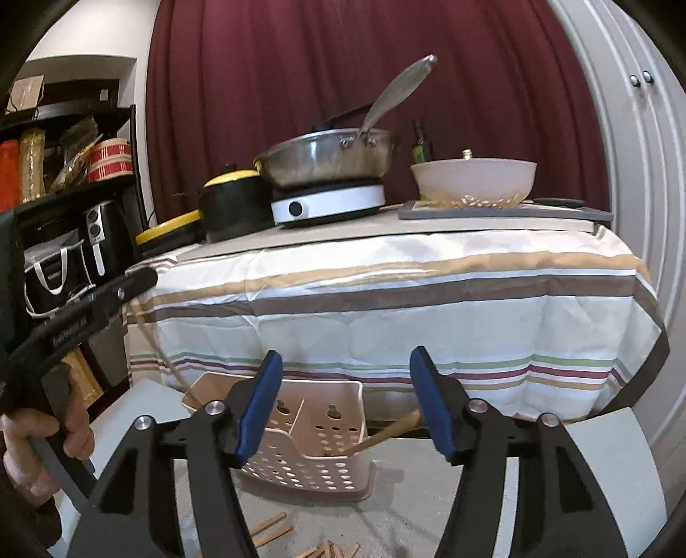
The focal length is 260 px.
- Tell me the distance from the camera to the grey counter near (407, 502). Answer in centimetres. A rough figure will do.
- 21cm, roughly.
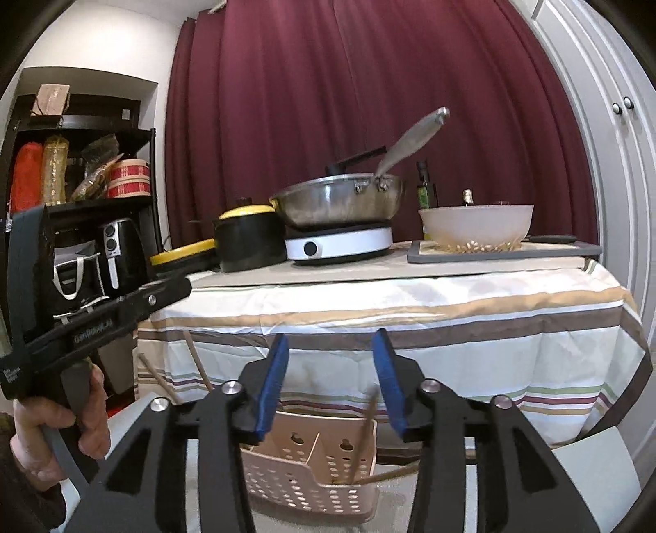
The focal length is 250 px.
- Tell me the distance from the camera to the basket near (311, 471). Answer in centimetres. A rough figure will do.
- 17cm, roughly.
